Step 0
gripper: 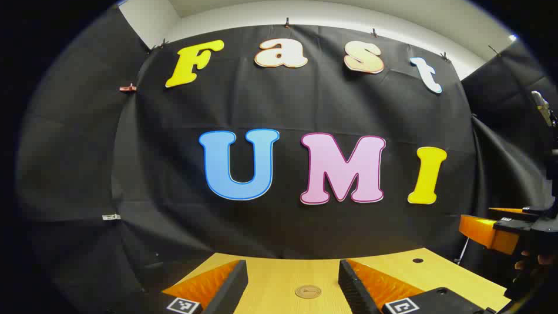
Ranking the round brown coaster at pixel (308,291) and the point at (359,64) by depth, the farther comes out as the point at (359,64).
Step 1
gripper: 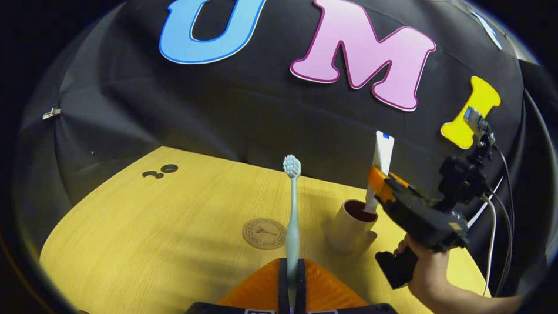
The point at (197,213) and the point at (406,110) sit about 62.0cm from each other.
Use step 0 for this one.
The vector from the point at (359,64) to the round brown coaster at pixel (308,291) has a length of 110.2cm.
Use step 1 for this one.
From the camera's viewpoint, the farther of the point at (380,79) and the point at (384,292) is the point at (380,79).
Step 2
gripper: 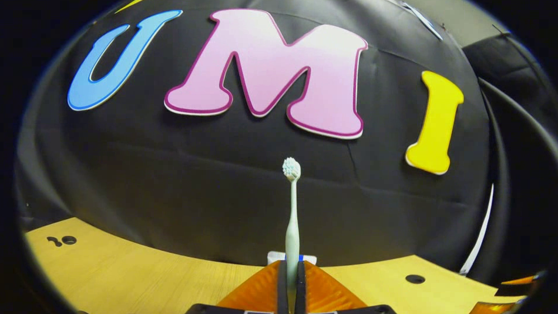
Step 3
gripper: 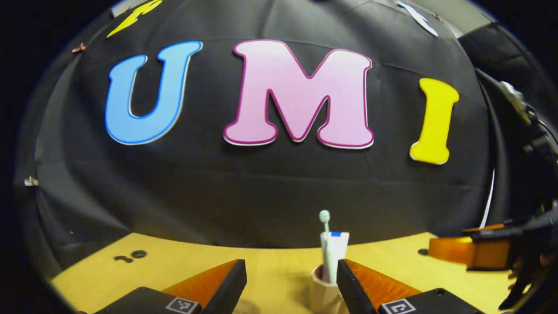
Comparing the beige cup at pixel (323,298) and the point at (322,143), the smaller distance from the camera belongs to the beige cup at pixel (323,298).
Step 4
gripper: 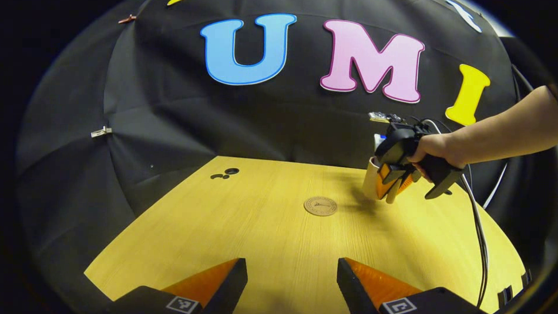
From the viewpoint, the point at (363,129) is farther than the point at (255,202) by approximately 13.5cm.
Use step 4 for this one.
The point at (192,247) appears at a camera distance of 31.2cm.
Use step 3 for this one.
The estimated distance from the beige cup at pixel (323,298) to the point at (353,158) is 36.4cm.
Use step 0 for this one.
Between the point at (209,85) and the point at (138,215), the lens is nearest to the point at (138,215).
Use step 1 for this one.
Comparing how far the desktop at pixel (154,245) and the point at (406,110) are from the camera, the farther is the point at (406,110).
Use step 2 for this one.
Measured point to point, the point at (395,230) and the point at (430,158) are 22.4cm apart.
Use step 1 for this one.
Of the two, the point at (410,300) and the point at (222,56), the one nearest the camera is the point at (410,300).
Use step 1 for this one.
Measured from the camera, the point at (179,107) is 50.4cm away.
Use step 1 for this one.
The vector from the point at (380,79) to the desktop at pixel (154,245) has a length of 66.2cm.
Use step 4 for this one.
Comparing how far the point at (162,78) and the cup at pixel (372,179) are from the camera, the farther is the point at (162,78).
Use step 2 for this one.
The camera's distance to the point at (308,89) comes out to 32.3cm.
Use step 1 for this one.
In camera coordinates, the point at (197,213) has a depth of 36.2cm.
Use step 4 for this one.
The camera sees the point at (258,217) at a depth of 42.7cm.
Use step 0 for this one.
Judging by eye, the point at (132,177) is 65.5cm from the camera.
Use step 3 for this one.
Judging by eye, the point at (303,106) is 42.8cm from the camera.
